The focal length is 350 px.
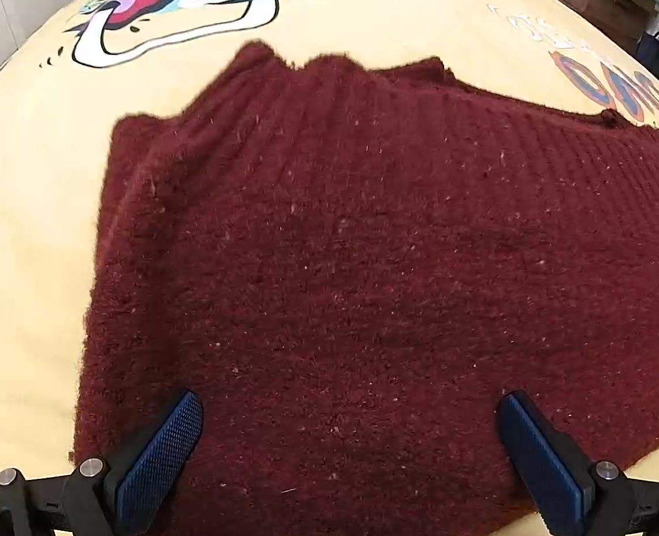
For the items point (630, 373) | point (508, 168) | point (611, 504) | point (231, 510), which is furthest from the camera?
point (508, 168)

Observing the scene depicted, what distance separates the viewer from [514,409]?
0.090m

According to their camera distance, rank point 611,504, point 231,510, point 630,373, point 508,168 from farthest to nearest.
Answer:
point 508,168, point 630,373, point 231,510, point 611,504

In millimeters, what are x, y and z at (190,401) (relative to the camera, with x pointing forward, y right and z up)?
(93, -41, -38)

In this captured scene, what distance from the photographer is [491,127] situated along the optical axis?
157 mm

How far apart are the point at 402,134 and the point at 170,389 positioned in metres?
0.136

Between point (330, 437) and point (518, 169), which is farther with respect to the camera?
point (518, 169)

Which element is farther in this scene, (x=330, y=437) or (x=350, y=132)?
(x=350, y=132)

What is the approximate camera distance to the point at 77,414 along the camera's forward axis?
91 millimetres

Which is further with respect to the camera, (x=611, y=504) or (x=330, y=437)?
(x=330, y=437)

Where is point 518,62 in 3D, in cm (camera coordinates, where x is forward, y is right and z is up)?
(24.1, 16.2, 18.5)

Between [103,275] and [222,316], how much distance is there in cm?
4.8

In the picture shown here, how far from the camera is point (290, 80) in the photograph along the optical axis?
0.528ft

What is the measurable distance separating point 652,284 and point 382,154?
15.1cm

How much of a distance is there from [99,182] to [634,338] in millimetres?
270

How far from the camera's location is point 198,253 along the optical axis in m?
0.117

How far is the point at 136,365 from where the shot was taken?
0.097 meters

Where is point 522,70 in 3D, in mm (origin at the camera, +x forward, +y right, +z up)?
(232, 158, 170)

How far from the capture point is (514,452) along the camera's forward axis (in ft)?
0.277

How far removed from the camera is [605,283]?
121 mm

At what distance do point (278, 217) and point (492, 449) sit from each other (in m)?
0.105

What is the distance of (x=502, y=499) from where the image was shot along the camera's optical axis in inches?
3.25

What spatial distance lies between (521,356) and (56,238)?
0.210 meters
